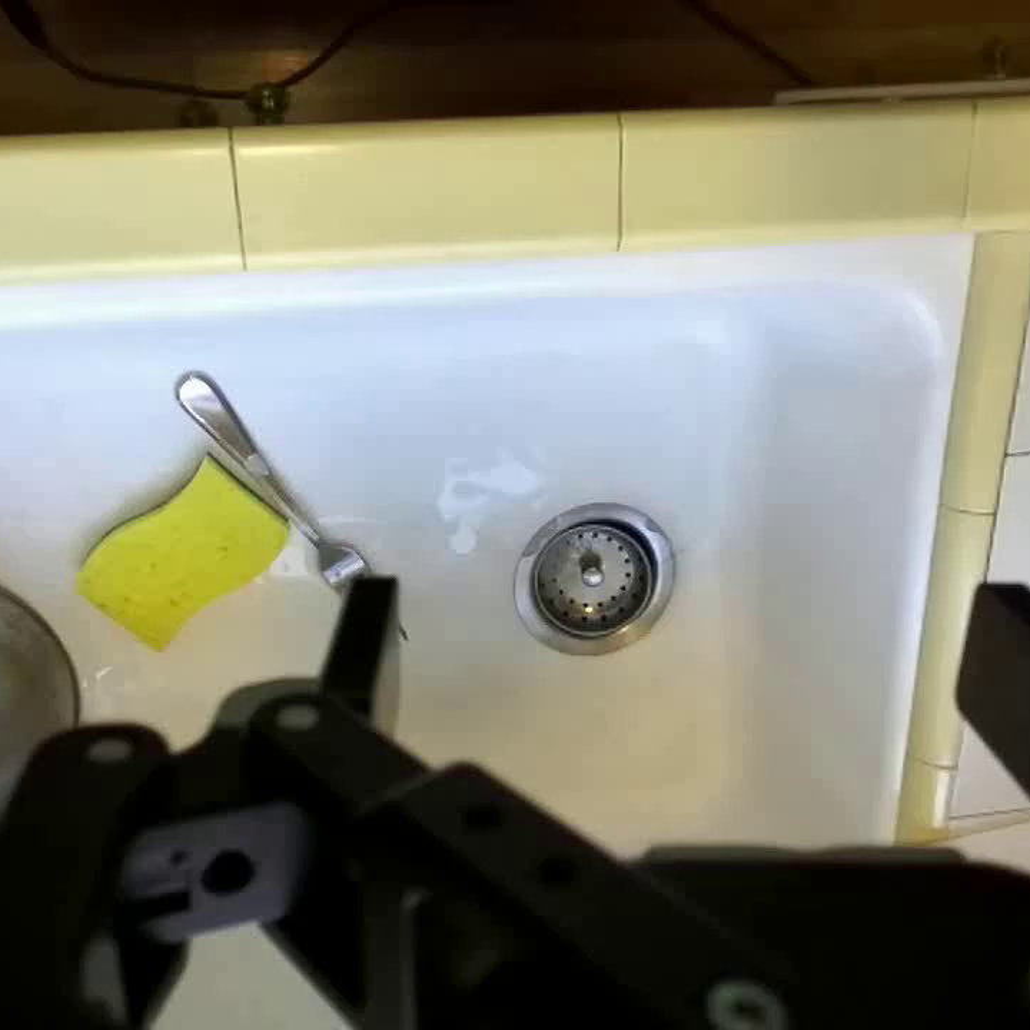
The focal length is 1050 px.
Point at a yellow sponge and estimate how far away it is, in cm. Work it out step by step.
Pixel: (198, 545)
Edges: (107, 614), (254, 498)
Size in the image = sqrt((254 - 107)^2 + (614 - 498)^2) = 187 px
Actual size: about 11.7 cm
Depth = focal length * actual size / size in the image = 1050 * 11.7 / 187 = 65.7 cm
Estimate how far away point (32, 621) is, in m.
0.65
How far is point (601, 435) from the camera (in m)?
0.67
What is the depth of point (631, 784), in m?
0.78
